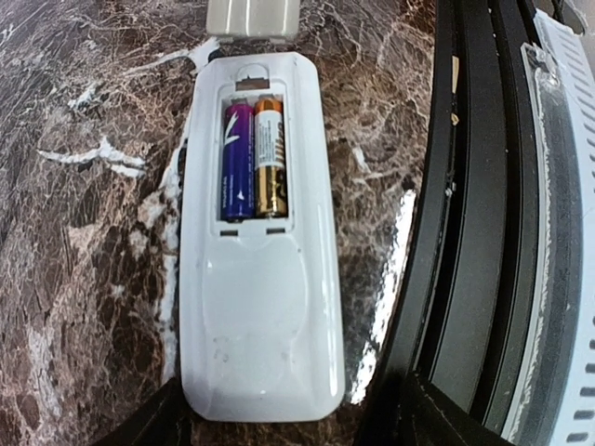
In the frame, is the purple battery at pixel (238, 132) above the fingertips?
Yes.
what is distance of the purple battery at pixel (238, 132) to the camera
The depth is 0.103 m.
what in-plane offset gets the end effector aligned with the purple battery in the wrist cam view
Slide 0.020 m to the left and 0.073 m up.
